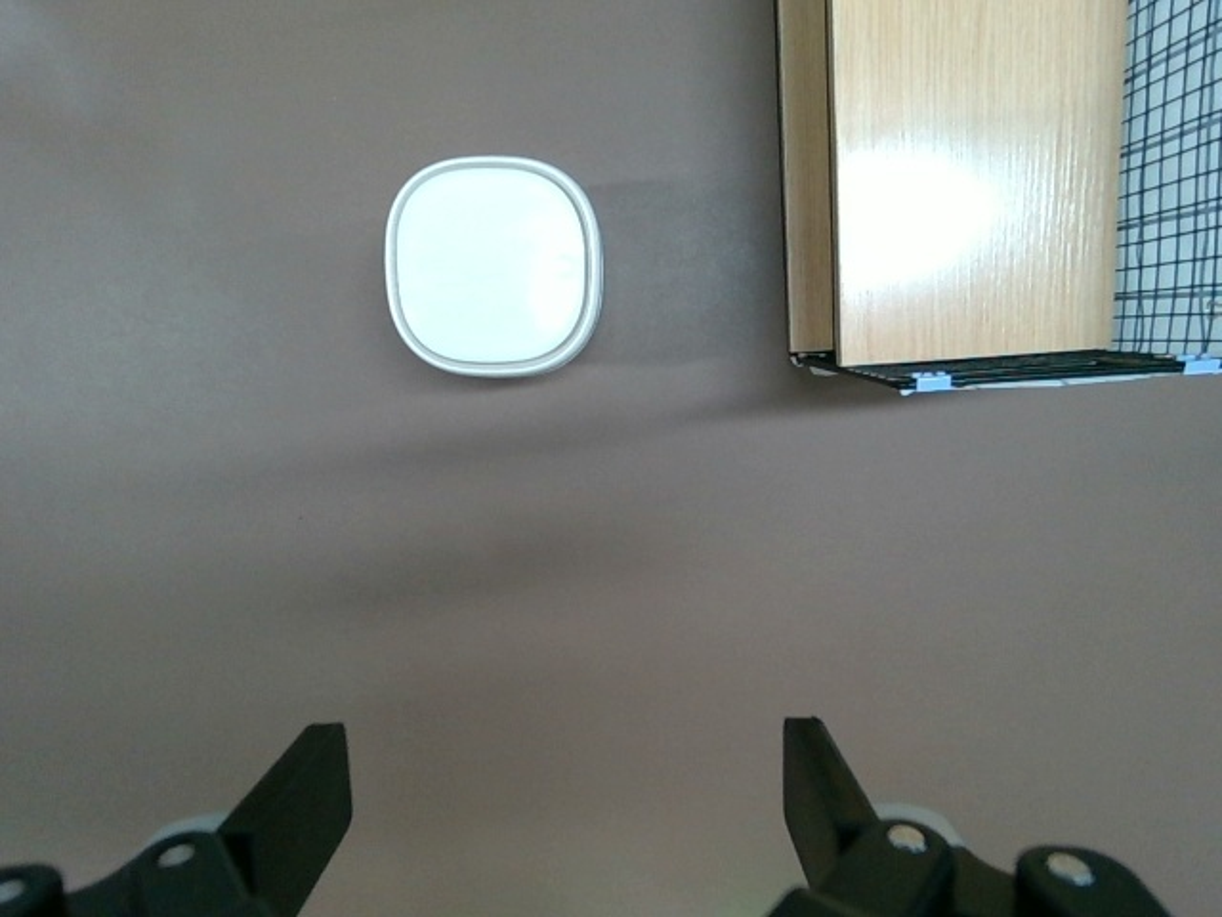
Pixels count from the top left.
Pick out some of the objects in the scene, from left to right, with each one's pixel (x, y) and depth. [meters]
white plastic container: [493, 264]; 0.445 m
light wooden box: [951, 170]; 0.402 m
black wire mesh basket: [1169, 241]; 0.372 m

